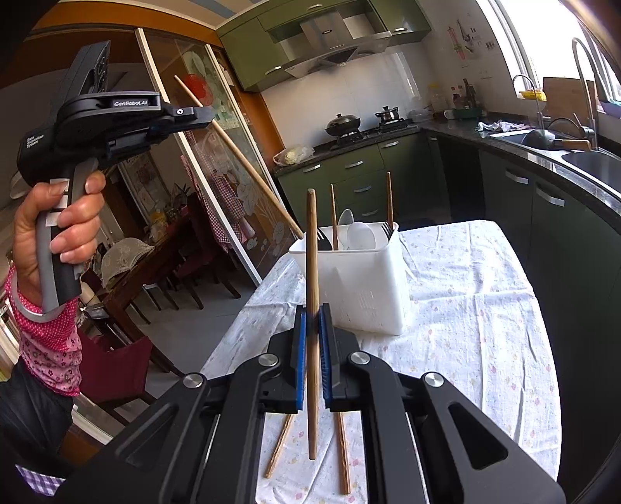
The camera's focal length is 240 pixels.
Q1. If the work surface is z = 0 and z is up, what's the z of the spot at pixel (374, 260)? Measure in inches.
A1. 5.6 inches

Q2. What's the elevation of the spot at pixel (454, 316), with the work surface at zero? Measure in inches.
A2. 0.0 inches

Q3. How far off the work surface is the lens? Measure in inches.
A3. 11.4 inches

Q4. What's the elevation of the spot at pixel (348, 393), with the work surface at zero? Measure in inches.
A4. 8.7 inches

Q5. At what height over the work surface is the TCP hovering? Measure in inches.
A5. 7.9 inches

